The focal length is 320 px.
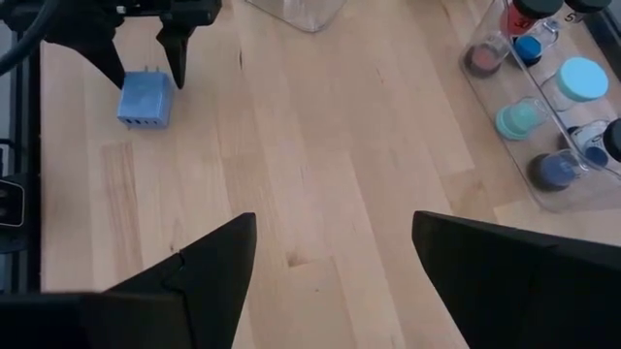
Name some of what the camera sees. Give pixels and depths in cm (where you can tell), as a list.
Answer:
- jar [592,138]
- bin [543,198]: 35.9 cm

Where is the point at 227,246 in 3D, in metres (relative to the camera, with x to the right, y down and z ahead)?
(-0.020, 0.018, 0.079)

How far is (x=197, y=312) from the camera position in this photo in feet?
0.206

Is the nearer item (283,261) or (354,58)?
(283,261)

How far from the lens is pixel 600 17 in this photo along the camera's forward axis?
16.81 inches

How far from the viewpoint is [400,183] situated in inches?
13.95

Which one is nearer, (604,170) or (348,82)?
(604,170)

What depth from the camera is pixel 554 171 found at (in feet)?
1.124

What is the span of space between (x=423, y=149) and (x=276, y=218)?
188mm

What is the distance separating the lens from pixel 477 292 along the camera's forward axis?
7.5cm

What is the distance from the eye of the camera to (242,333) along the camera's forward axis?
0.983ft

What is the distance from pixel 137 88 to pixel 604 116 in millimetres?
562

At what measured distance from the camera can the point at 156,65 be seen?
1.243 ft

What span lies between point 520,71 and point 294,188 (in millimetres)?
336

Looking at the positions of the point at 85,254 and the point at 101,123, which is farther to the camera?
the point at 101,123

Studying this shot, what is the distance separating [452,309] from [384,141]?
29.7 centimetres

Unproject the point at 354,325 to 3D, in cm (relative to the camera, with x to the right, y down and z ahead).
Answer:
(4.4, 14.9, 30.8)

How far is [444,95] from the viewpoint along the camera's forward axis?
0.392 metres
